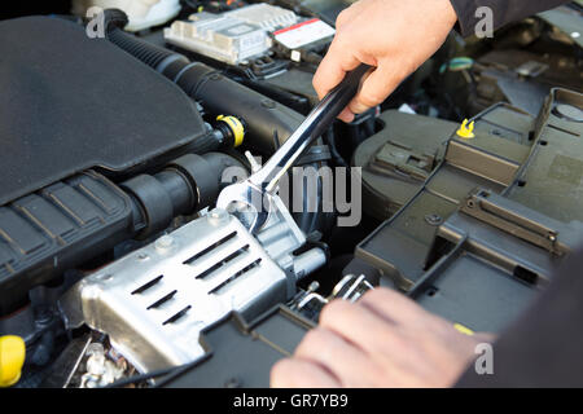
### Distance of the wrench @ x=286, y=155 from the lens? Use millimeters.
892

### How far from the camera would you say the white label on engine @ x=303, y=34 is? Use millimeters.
1229

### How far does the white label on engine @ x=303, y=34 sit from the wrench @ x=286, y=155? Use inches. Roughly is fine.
15

